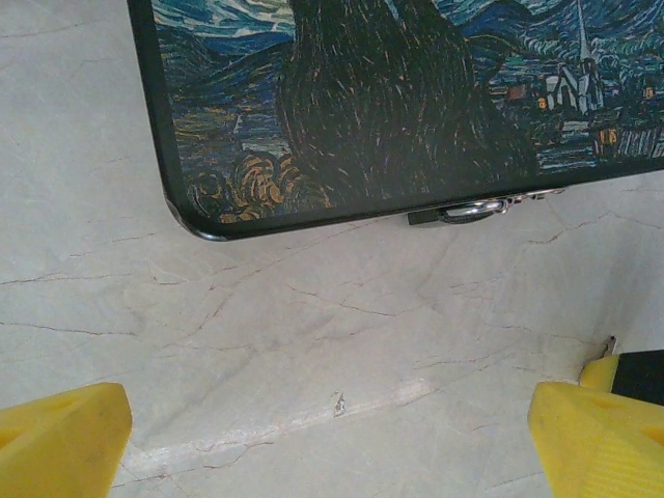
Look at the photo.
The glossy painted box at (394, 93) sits 12 cm from the camera.
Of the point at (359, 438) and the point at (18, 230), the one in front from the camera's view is the point at (18, 230).
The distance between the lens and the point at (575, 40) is 13 cm.
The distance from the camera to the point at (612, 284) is 26 cm.
